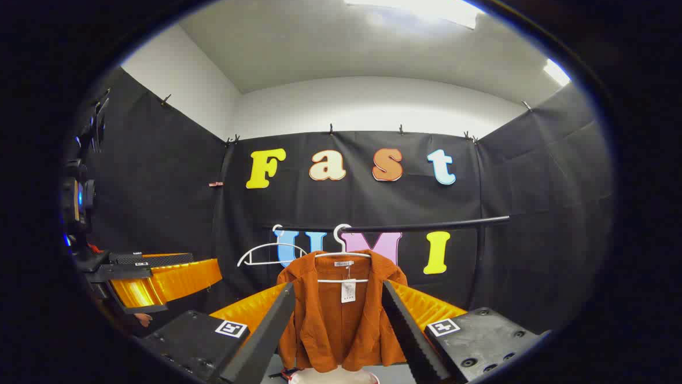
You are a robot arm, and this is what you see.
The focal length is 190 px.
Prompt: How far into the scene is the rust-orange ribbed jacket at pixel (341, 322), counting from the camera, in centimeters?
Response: Roughly 46.3 cm.

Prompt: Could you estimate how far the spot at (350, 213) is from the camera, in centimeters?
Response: Roughly 109.9 cm.

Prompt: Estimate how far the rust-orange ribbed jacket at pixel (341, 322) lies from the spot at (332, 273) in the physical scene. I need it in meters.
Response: Roughly 0.214 m.

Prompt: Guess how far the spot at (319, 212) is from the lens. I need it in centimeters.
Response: Roughly 110.7 cm.

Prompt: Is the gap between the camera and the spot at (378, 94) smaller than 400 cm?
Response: Yep.

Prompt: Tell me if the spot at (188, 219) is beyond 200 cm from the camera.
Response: Nope.

